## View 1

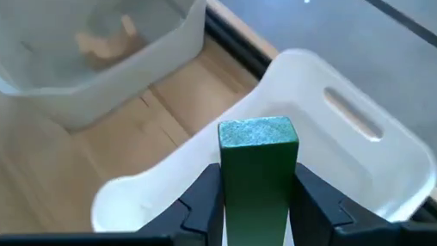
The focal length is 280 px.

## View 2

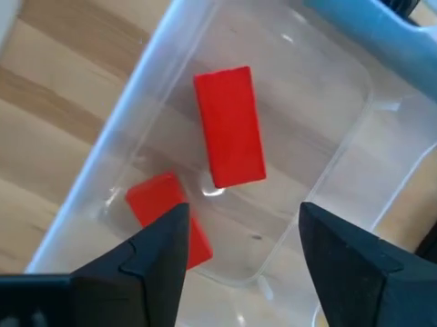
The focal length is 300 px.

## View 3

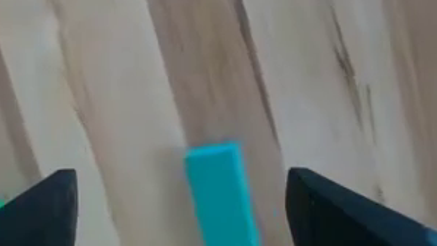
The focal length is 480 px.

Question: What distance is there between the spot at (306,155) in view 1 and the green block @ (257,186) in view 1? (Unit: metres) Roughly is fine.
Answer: 0.18 m

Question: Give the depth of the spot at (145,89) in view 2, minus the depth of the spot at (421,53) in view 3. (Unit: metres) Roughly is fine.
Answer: -0.04 m

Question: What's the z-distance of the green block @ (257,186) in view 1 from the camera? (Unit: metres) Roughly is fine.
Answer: 0.10 m

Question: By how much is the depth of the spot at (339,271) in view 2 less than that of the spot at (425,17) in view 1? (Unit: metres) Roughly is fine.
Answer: 1.06 m

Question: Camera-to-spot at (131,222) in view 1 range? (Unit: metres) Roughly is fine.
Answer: 0.23 m

